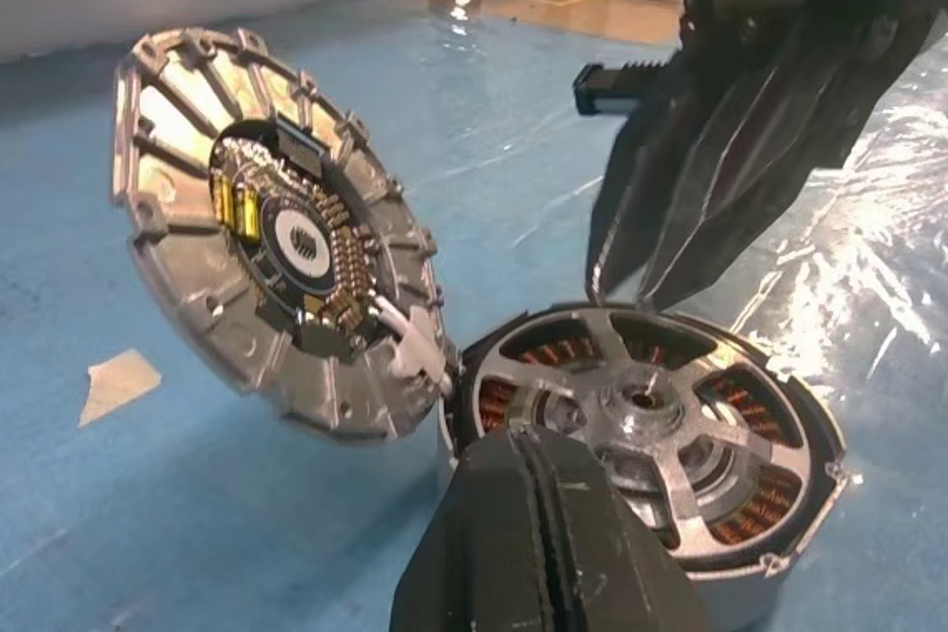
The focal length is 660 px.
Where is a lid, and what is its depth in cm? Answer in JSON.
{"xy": [281, 248], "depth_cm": 13.2}
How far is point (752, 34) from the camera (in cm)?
13.5
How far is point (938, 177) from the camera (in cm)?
35.7
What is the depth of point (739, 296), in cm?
25.9
